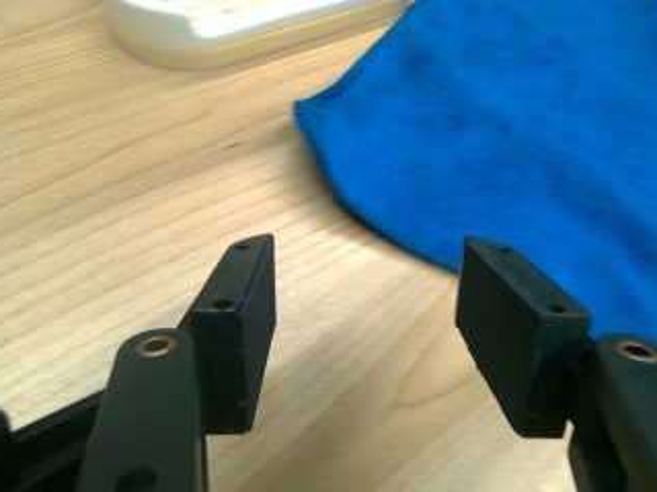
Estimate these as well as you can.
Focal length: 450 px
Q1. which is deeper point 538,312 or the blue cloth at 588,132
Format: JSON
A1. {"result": "blue cloth at 588,132"}

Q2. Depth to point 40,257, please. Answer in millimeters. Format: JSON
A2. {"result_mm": 130}

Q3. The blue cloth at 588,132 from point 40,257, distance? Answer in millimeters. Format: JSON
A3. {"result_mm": 225}

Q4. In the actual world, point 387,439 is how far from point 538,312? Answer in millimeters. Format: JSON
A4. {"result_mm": 65}

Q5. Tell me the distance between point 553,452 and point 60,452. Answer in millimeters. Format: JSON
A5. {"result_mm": 120}

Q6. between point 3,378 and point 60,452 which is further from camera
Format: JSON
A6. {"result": "point 3,378"}

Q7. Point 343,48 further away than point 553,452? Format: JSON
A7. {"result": true}

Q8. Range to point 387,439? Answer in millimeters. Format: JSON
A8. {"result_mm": 117}

